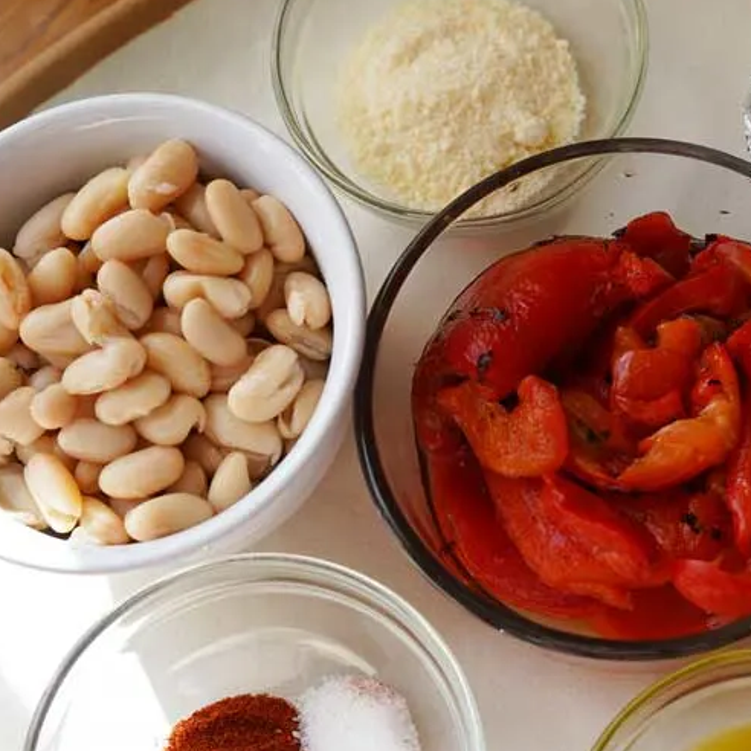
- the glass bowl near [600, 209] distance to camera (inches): 25.2
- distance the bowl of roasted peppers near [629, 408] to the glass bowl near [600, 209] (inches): 3.0
